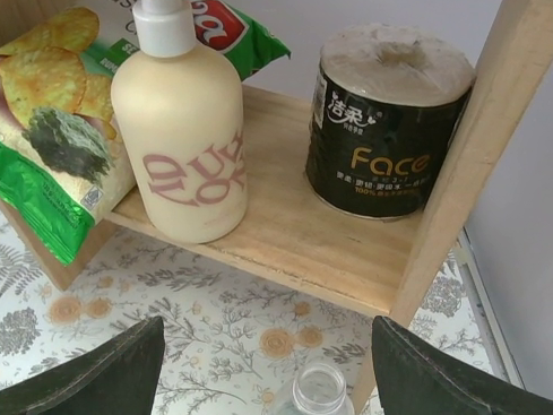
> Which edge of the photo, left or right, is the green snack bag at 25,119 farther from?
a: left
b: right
b
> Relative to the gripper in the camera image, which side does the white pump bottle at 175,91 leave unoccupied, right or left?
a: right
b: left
a
